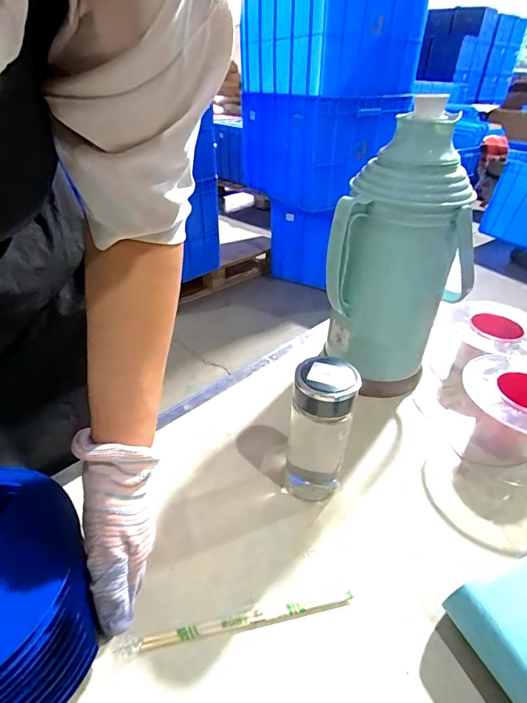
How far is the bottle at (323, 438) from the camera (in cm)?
44.8
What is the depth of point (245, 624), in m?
0.36
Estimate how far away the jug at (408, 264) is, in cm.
54.0
